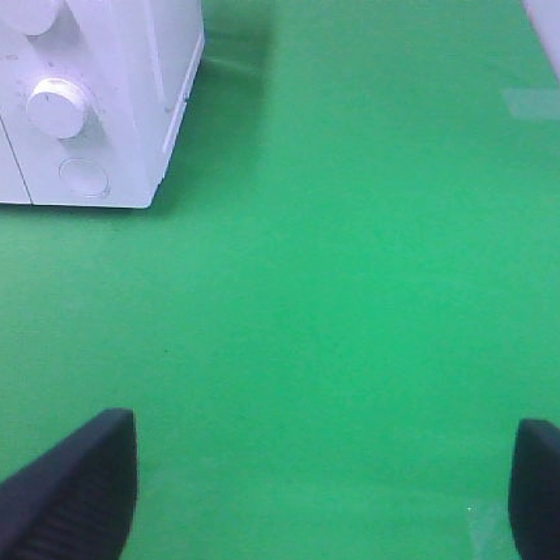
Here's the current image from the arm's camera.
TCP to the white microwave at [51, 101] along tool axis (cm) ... 34.2
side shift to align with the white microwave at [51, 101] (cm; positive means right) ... -17.4
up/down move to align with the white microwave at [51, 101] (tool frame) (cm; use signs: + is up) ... +3.4
